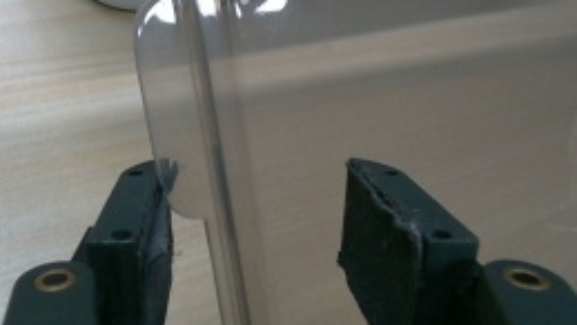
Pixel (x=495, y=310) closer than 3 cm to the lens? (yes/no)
no
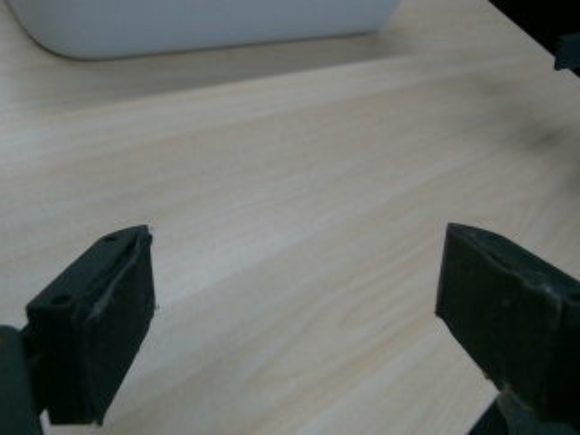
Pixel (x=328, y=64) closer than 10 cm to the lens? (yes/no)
no
